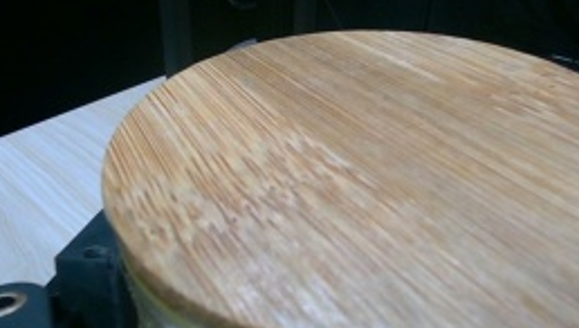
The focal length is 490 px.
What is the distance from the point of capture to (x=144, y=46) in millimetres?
1336

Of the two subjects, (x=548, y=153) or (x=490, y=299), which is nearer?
(x=490, y=299)

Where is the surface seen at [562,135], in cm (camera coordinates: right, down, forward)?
(4.6, -0.5, 8.1)

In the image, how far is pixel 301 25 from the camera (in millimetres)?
301

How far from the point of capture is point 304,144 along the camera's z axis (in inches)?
3.22

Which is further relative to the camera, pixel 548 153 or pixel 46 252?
pixel 46 252

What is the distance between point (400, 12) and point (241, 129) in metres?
1.642

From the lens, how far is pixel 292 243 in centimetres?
6.4

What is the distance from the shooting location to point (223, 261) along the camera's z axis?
6.2 centimetres

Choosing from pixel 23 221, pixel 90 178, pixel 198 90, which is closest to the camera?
pixel 198 90

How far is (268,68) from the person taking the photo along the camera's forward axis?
10.5 centimetres

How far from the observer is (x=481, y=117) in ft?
0.285

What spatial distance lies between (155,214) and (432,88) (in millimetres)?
59

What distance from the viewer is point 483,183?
0.238 feet

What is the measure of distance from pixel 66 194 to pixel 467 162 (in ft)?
1.225

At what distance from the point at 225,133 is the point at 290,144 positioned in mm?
12

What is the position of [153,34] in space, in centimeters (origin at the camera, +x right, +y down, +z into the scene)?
(-37.0, -35.3, 134.8)

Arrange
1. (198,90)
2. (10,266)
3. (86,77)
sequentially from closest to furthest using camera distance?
(198,90), (10,266), (86,77)

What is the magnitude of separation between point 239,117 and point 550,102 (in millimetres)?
58

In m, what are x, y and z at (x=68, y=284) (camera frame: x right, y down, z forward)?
(-0.036, 0.020, 0.081)

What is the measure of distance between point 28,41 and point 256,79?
1.139 metres

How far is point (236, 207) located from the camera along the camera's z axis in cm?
7.0

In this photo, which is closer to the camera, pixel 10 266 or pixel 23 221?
pixel 10 266
